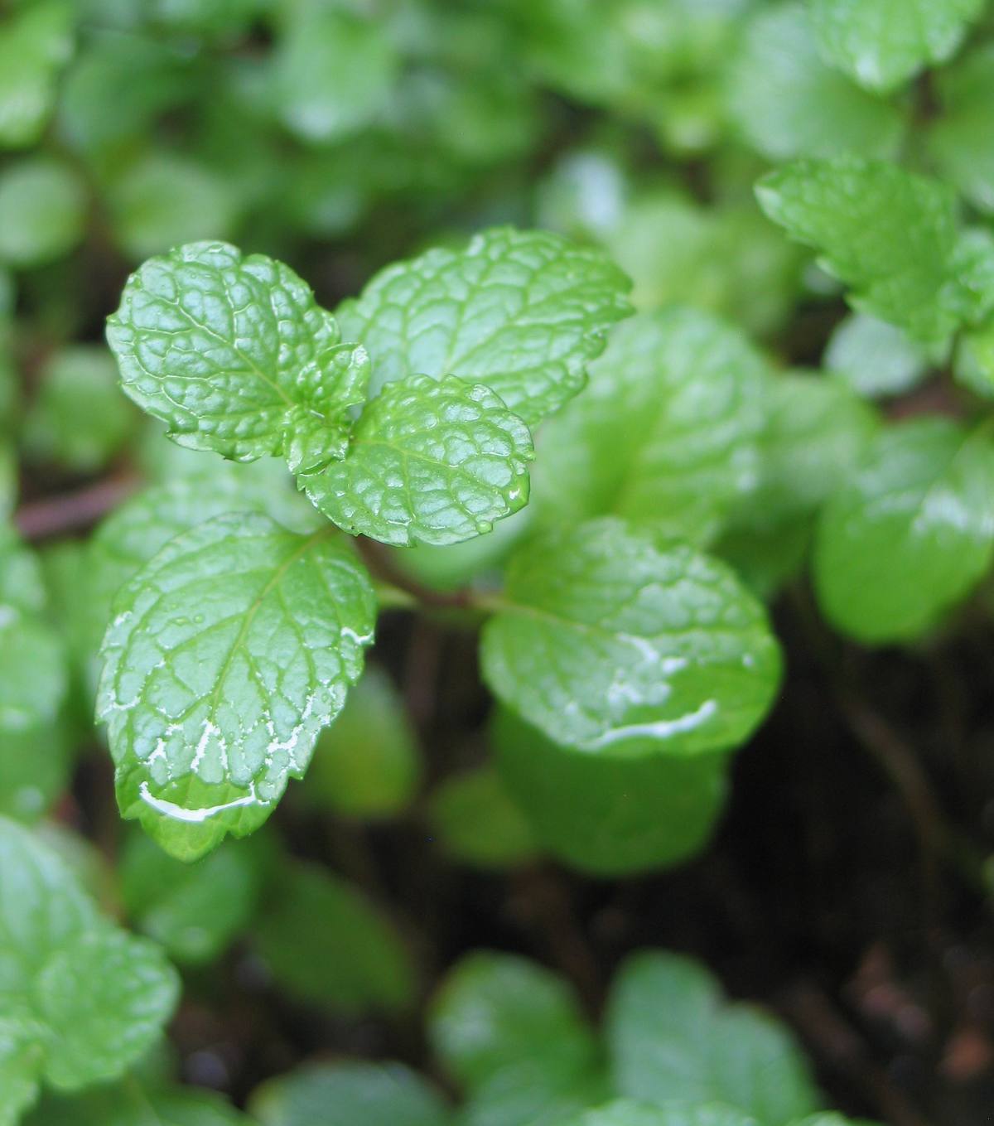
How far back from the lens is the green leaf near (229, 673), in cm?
I'd estimate 18.5 centimeters.
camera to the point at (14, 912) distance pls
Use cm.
The point at (14, 912) sits about 23.3 centimeters away.
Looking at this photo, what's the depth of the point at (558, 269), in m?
Roughly 0.202 meters.
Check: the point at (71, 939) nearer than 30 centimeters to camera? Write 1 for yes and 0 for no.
1
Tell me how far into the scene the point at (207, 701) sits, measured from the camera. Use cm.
18.3 centimeters or so.
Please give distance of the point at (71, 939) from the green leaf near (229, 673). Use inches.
2.6 inches or so.
